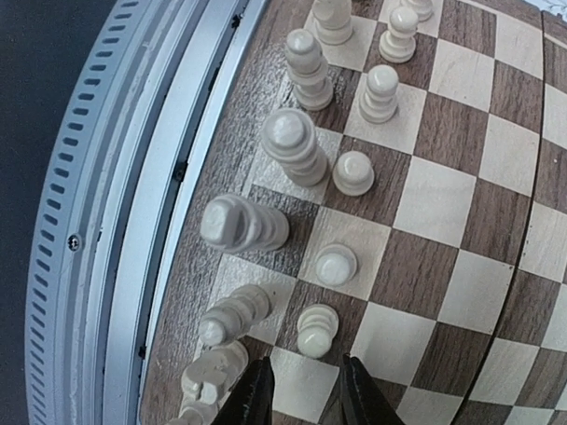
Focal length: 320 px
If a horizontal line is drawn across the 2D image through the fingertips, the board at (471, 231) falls above it.
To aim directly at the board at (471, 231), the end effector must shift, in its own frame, up.
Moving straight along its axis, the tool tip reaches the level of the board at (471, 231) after 3.9 cm.
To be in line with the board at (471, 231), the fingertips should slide 6.8 cm right.
